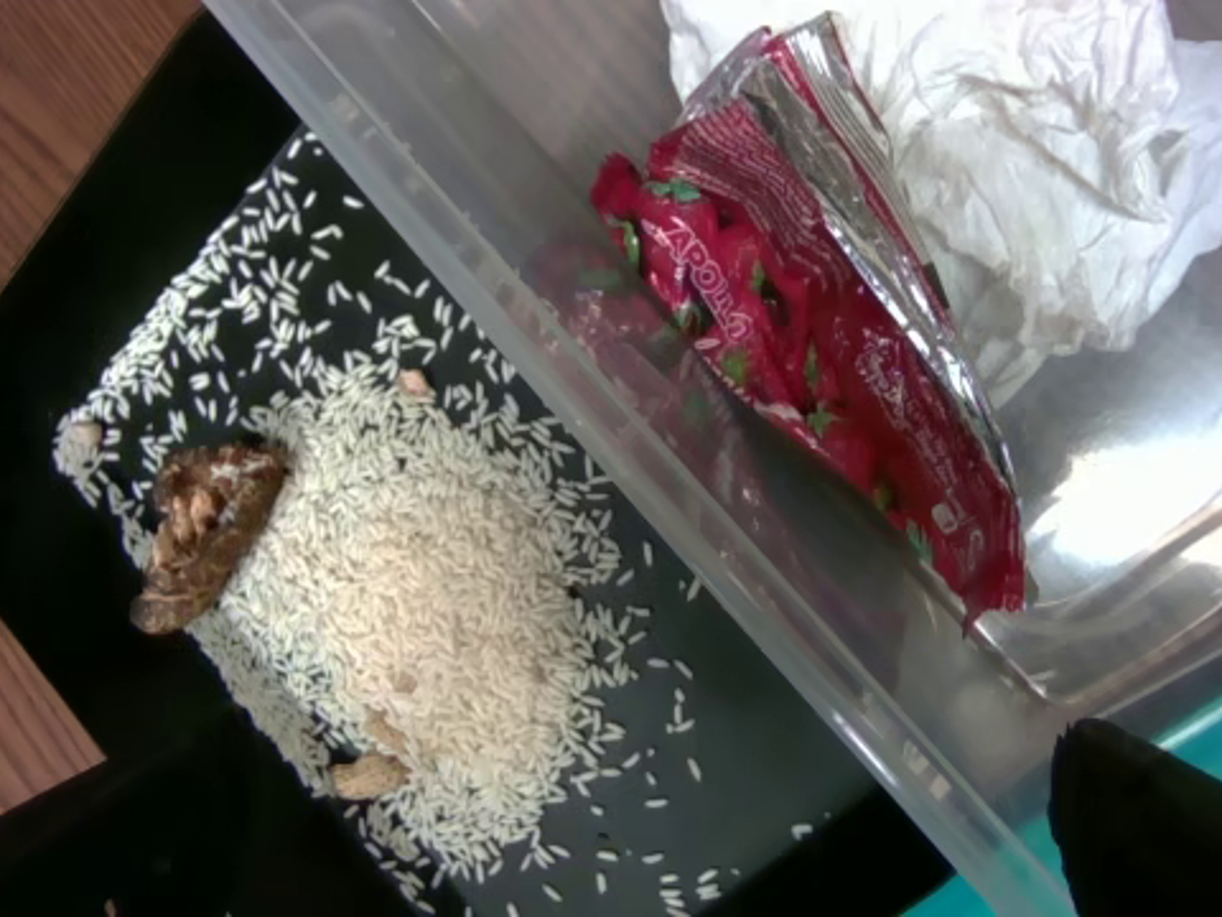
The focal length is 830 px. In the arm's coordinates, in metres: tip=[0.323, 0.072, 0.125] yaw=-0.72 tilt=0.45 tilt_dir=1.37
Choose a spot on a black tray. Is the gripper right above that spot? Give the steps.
Black tray: at (204, 131)
Going straight down, the gripper lands at: (770, 555)
Error right in the image ~ -0.156 m
Error up in the image ~ 0.114 m
Image right, in the arm's axes = (cos(yaw), sin(yaw)) = (cos(-0.72), sin(-0.72)) = (0.752, -0.659)
Image up, in the arm's axes = (-sin(yaw), cos(yaw)) = (0.659, 0.752)
Move = error right * image right + error up * image up = -0.156 * (0.752, -0.659) + 0.114 * (0.659, 0.752) = (-0.042, 0.189) m
Goal = tip + move = (0.323, 0.072) + (-0.042, 0.189) = (0.281, 0.261) m
Distance to move = sqrt((-0.042)**2 + 0.189**2) = 0.194 m
Lined up (within 0.02 m)? 0.194 >= 0.02, so no
